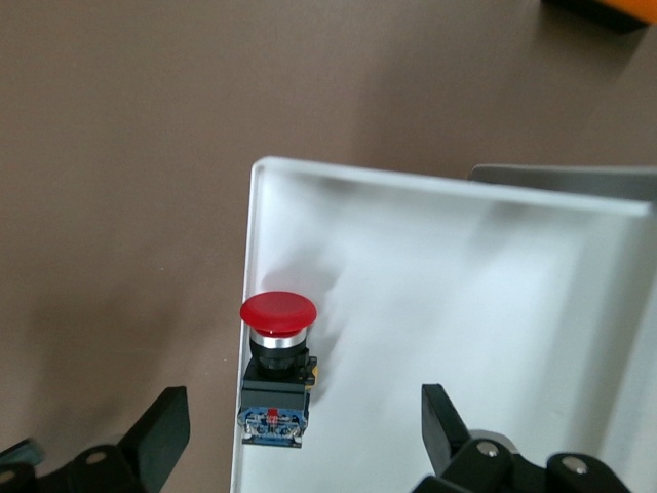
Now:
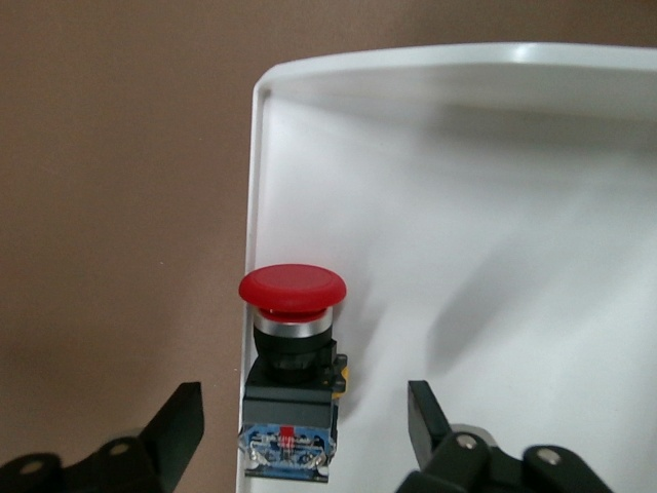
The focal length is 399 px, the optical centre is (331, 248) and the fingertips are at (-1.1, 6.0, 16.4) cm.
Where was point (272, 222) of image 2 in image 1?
[264, 261]
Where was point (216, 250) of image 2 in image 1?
[209, 259]
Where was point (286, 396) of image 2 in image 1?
[273, 388]
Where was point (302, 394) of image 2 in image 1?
[283, 386]
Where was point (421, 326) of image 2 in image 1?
[371, 336]
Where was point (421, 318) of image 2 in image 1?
[371, 331]
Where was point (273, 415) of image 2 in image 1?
[263, 401]
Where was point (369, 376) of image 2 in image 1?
[332, 372]
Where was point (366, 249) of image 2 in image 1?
[332, 281]
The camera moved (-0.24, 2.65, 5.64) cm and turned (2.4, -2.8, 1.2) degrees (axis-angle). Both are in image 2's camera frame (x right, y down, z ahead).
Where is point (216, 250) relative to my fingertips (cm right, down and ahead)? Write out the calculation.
In image 1: (209, 259)
Lens distortion: small
With the camera's turn undone = (209, 259) rotated by (-2.4, 2.8, -1.2) degrees = (230, 278)
Disparity in y = 278 − 250 = 28 px
Pixels from centre = 278 − 248 = 30 px
Depth = (focal length × move down − pixels from centre × move ahead) / disparity = (399 × 2.65 − 30 × 5.64) / 28 = (1057.35 − 169.2) / 28 = 888.15 / 28 = 31.7 cm
Right of the camera = (x − centre x) × depth / focal length = (216 − 331) × 31.7 / 399 = -9.1 cm
Down from the camera = (y − centre y) × depth / focal length = (250 − 248) × 31.7 / 399 = 0.2 cm
From the fingertips = (right, down, depth) − fingertips = (-9.1, 0.2, 31.7) − (-1.1, 6.0, 16.4) = (-8.0, -5.8, 15.3) cm
Is that point where the fingertips would close? no
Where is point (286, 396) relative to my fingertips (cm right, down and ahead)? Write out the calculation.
In image 1: (273, 388)
Lens distortion: small
With the camera's turn undone = (273, 388) rotated by (-2.4, 2.8, -1.2) degrees = (295, 407)
Disparity in y = 407 − 396 = 11 px
Pixels from centre = 407 − 248 = 159 px
Depth = (focal length × move down − pixels from centre × move ahead) / disparity = (399 × 2.65 − 159 × 5.64) / 11 = (1057.35 − 896.76) / 11 = 160.59 / 11 = 14.6 cm
Right of the camera = (x − centre x) × depth / focal length = (286 − 331) × 14.6 / 399 = -1.6 cm
Down from the camera = (y − centre y) × depth / focal length = (396 − 248) × 14.6 / 399 = 5.4 cm
From the fingertips = (right, down, depth) − fingertips = (-1.6, 5.4, 14.6) − (-1.1, 6.0, 16.4) = (-0.5, -0.6, -1.8) cm
Is that point where the fingertips would close? yes
